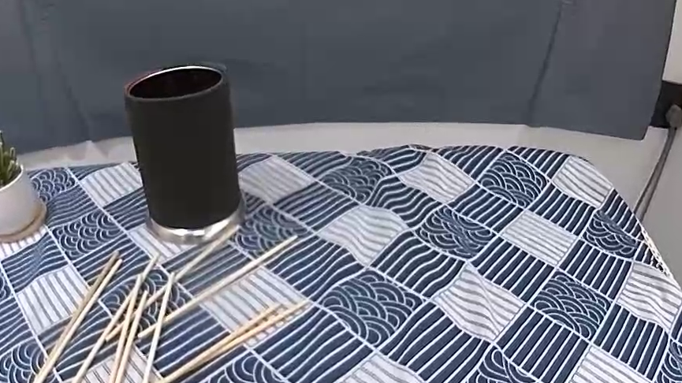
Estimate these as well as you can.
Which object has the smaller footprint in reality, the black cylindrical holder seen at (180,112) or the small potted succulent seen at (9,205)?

The small potted succulent.

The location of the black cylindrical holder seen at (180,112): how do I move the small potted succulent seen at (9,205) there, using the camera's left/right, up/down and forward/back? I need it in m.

Right by 0.232 m; up by 0.071 m; back by 0.074 m.

